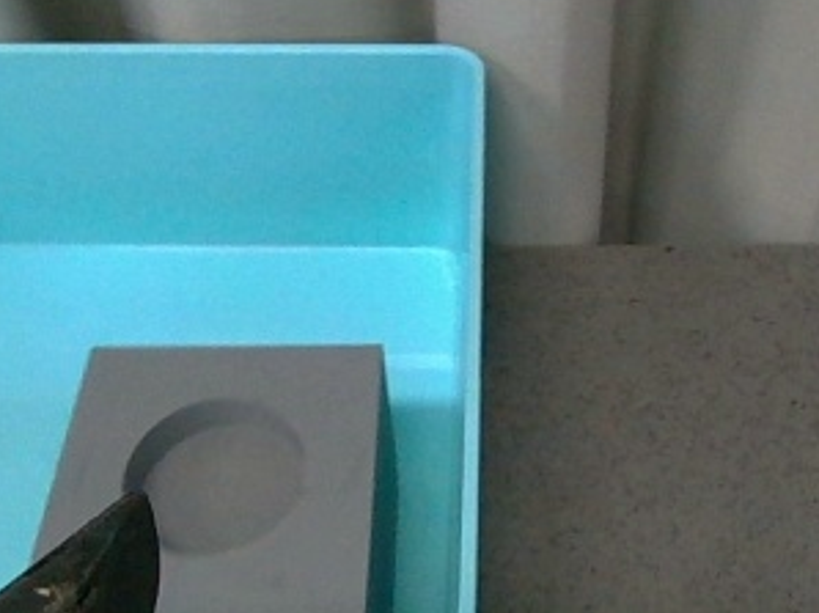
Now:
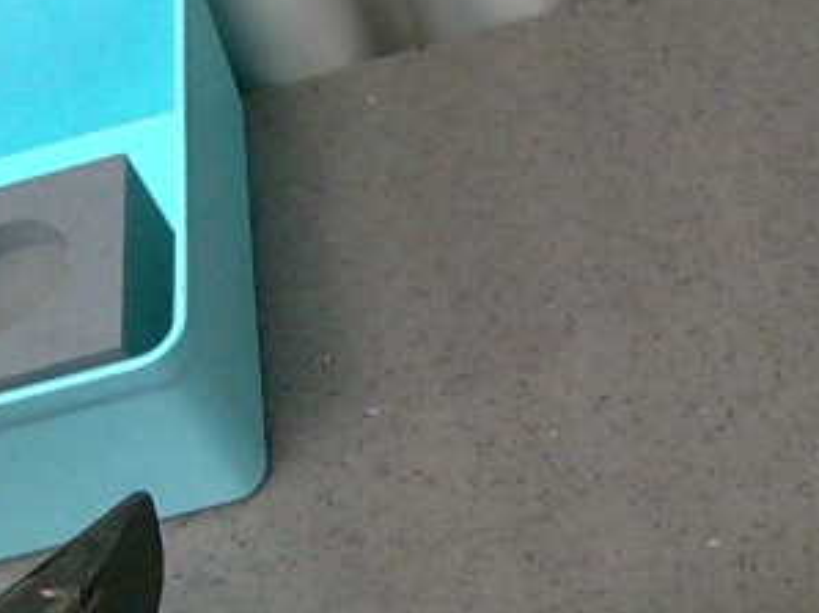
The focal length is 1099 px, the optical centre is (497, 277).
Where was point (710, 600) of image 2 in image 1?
out of view
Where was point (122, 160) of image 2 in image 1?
[376, 353]
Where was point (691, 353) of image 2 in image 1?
out of view
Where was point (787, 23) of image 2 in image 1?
out of view
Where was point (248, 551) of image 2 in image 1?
out of view
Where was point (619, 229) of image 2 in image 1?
out of view
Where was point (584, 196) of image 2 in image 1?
out of view
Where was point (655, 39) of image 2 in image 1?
out of view
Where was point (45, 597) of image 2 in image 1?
on the gripper
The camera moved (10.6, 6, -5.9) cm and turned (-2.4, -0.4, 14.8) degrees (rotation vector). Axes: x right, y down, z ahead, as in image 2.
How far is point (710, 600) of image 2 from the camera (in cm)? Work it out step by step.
Same point in image 1: out of view, so can't triangulate
Estimated depth ≈ 34.2 cm
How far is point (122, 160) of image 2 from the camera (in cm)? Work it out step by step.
Same point in image 1: (376, 353)
Lens distortion: small
With the camera's turn undone = (376, 353) rotated by (2.4, 0.4, -14.8) degrees = (401, 335)
Parallax in x = 401 - 122 = 279 px
Pixels from centre = 401 - 497 = -96 px
Depth = (focal length · move right - pixels from centre · move ahead) / parallax = (1099 · 10.6 - (-96) · (-5.9)) / 279 = (11649.4 - 566.4) / 279 = 11083 / 279 = 39.7 cm
